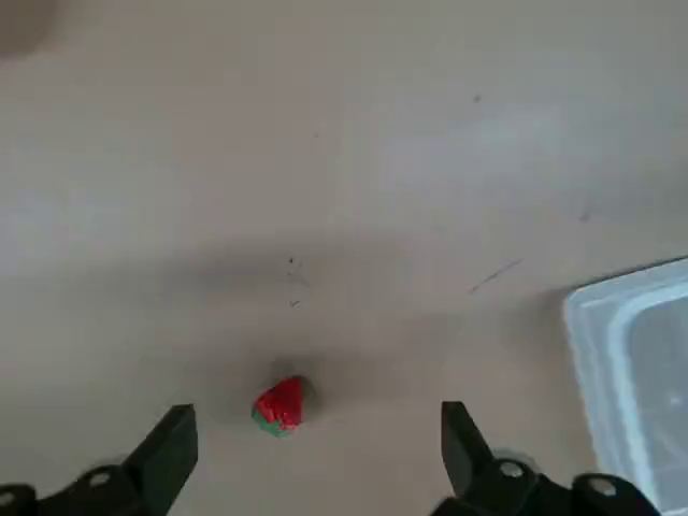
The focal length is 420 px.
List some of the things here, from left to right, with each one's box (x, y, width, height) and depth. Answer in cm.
- red and green object: [252, 376, 57, 60]; 26.1 cm
- clear plastic container: [564, 259, 124, 256]; 27.1 cm

